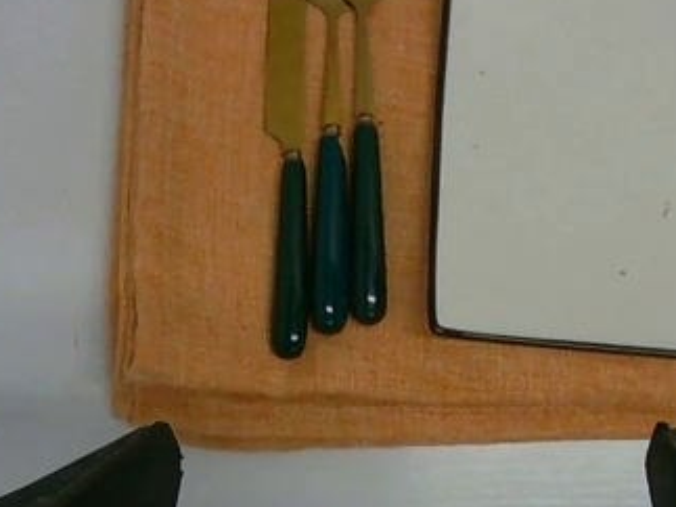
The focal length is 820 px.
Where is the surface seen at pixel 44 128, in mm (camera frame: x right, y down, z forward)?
(-120, -51, 365)

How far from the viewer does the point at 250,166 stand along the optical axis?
0.356m

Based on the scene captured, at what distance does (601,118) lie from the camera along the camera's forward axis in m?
0.354

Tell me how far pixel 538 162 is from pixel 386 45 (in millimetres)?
83

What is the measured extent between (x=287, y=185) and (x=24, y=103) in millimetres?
115

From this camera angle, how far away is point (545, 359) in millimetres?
333

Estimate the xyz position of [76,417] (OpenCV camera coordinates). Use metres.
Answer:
(-0.107, 0.068, 0.349)

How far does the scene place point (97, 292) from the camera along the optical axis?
1.169ft

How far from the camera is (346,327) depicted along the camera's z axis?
1.133 ft

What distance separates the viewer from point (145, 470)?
0.447 feet

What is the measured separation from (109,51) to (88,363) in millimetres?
131

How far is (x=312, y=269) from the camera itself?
34.3 centimetres

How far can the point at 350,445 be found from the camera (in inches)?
13.56

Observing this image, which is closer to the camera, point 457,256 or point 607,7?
point 457,256

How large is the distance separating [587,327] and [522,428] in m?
0.051

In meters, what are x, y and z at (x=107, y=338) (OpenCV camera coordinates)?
(-0.095, 0.036, 0.354)

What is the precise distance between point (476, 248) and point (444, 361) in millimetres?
49

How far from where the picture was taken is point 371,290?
341mm

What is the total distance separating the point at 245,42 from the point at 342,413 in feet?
0.527

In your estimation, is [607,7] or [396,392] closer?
[396,392]
